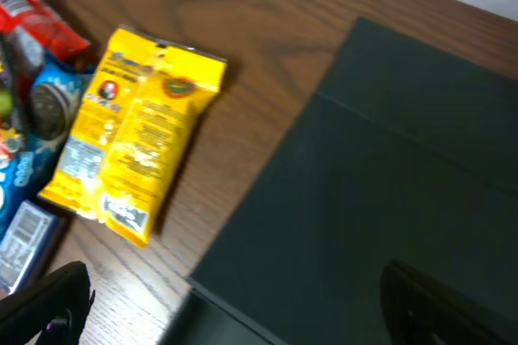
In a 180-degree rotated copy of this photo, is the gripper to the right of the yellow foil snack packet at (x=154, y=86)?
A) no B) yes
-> A
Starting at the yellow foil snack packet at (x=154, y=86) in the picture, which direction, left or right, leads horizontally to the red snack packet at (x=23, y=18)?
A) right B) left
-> B
